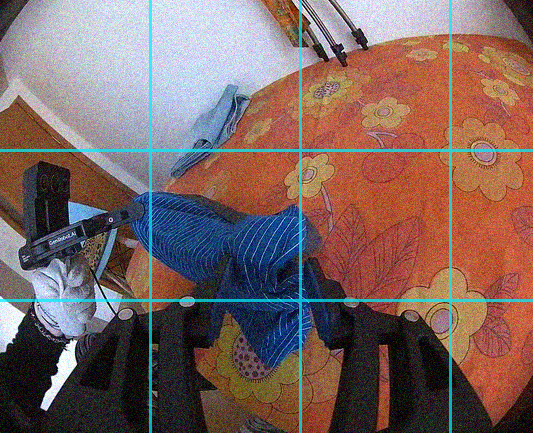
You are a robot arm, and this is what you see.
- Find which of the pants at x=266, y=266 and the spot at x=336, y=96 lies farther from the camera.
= spot at x=336, y=96
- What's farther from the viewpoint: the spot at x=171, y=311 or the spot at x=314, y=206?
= spot at x=314, y=206
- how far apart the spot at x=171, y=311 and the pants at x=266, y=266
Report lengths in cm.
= 6.2
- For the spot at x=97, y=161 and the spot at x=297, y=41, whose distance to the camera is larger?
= spot at x=97, y=161
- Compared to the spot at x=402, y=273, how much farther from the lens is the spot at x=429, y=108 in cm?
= 4.0
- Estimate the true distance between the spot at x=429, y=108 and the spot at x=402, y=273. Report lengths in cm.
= 20.1
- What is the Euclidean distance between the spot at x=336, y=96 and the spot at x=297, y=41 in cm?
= 20.9
